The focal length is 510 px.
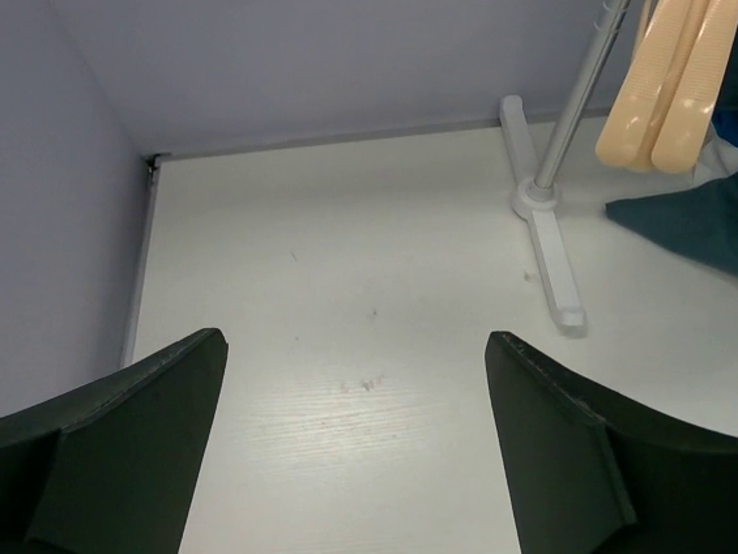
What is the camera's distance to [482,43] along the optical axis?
0.668 metres

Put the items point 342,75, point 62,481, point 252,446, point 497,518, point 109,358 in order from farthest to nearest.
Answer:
1. point 342,75
2. point 109,358
3. point 252,446
4. point 497,518
5. point 62,481

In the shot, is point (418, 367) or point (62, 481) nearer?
point (62, 481)

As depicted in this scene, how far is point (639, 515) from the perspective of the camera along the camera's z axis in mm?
65

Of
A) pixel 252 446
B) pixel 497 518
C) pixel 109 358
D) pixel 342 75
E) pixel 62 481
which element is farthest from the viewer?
pixel 342 75

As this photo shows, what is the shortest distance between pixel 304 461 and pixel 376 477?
0.076m

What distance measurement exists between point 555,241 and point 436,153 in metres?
0.217

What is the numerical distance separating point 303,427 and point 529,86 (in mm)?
564

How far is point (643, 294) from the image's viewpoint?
59.6cm

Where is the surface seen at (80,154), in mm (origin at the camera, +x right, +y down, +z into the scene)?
(-343, -145, 604)

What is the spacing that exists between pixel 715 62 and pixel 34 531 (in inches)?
14.87

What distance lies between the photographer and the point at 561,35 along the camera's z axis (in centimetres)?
66.8

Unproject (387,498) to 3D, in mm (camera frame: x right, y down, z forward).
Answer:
(18, 219, 502)

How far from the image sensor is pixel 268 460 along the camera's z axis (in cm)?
52.8

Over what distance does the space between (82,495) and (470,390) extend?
0.504 meters

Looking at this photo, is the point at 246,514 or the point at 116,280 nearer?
the point at 246,514

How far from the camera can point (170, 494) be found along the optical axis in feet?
0.378

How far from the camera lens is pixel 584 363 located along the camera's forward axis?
0.560 m

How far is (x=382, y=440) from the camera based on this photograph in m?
0.531

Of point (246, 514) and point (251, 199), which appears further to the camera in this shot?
point (251, 199)

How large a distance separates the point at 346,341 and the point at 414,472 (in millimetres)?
162

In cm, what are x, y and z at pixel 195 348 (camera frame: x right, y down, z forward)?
(-4.4, 1.8, 12.9)

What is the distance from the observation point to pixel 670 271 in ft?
2.001
